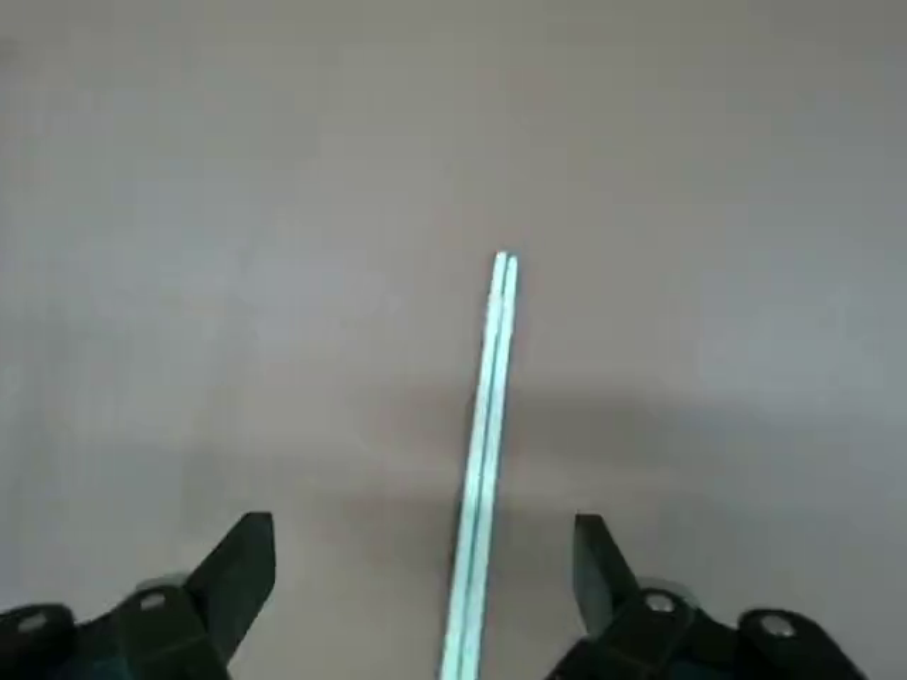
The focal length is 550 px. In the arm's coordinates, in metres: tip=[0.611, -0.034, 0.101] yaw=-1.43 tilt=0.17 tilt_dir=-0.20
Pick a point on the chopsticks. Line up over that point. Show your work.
Chopsticks: at (482, 455)
Going straight down, the gripper lands at: (429, 463)
Error right in the picture: about 0.025 m
Error up in the picture: about 0.004 m
Picture right, in the arm's axes = (cos(yaw), sin(yaw)) = (cos(-1.43), sin(-1.43)) = (0.140, -0.990)
Picture up, in the arm's axes = (-sin(yaw), cos(yaw)) = (0.990, 0.140)
Move = error right * picture right + error up * picture up = 0.025 * (0.140, -0.990) + 0.004 * (0.990, 0.140) = (0.007, -0.024) m
Target = tip + move = (0.611, -0.034) + (0.007, -0.024) = (0.618, -0.058) m
Distance to move = sqrt(0.007^2 + (-0.024)^2) = 0.025 m
Lined up before the move (within 0.02 m)? 0.025 >= 0.02, so no
